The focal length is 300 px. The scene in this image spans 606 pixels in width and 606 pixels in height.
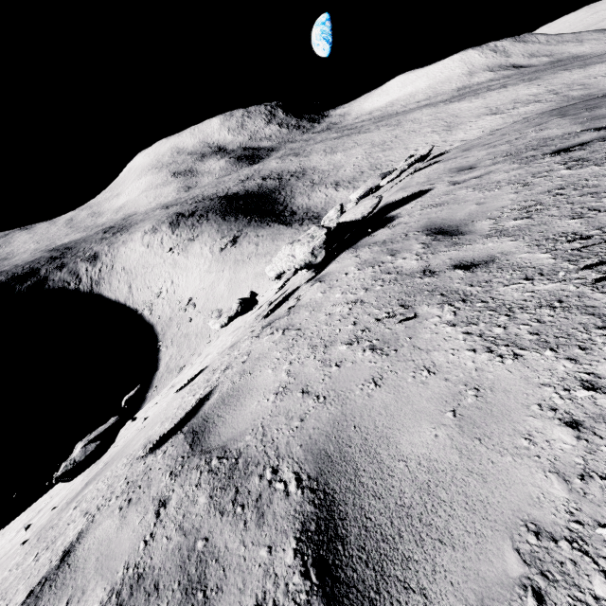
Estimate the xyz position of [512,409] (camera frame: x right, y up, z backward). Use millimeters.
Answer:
(1100, -559, -1589)

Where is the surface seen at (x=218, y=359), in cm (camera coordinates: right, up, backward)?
(-159, -106, -568)

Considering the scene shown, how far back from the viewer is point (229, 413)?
265cm

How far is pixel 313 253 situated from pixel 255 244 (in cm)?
5145

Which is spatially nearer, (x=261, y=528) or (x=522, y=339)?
(x=261, y=528)

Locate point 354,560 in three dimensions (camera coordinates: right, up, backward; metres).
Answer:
(0.22, -1.11, -1.31)

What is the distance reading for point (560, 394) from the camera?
155 centimetres

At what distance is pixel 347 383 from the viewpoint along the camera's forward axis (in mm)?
2328

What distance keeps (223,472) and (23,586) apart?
1648 mm

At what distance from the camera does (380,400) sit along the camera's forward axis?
2039 millimetres

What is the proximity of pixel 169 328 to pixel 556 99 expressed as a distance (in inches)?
3171

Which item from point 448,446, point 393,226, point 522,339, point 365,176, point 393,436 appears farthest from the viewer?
point 365,176

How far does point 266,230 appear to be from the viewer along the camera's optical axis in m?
58.5

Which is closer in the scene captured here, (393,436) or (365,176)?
(393,436)

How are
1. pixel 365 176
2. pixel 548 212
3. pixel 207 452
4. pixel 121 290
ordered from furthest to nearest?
pixel 365 176 → pixel 121 290 → pixel 548 212 → pixel 207 452

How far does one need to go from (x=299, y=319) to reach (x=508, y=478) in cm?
267

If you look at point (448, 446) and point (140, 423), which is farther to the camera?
point (140, 423)

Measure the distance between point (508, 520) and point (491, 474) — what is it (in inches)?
7.4

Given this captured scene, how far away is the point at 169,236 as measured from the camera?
65.2 m

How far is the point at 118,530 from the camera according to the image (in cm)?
198

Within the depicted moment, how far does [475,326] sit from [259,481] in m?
1.86

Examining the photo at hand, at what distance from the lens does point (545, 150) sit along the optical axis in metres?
5.66

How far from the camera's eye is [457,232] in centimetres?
404
